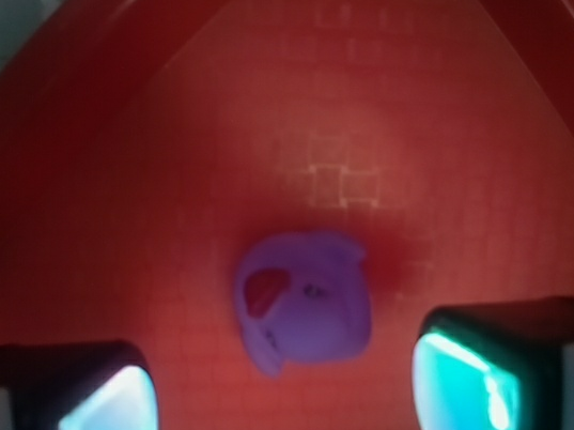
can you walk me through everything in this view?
a small purple toy-like object with a red patch sits on a red surface that has a faint grid texture, with raised red edges near the top corners. two gripper fingertips with glowing bluish-green pads poke in from the bottom corners. the picture is a bit blurry, and there's a shiny reflection above the purple object.
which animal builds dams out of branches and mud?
a beaver
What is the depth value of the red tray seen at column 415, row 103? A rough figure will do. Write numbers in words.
Nine centimetres
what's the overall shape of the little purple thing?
roundish and lumpy
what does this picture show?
a small purple toy-like object with a red patch lying in a red tray, with gripper fingertips on either side near the bottom.
